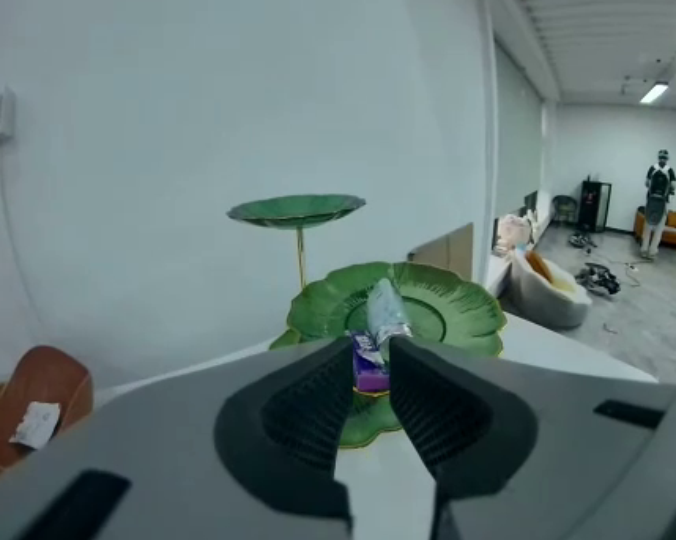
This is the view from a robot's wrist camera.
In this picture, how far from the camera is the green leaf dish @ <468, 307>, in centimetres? Roughly 22.8 centimetres.
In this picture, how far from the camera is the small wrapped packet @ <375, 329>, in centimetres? Roughly 20.2 centimetres.
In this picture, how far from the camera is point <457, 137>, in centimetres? Roughly 92.8 centimetres.
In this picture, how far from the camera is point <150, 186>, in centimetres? Roughly 38.1 centimetres.
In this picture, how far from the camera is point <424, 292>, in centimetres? Roughly 27.7 centimetres.
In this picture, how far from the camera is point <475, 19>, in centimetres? Roughly 76.9 centimetres.
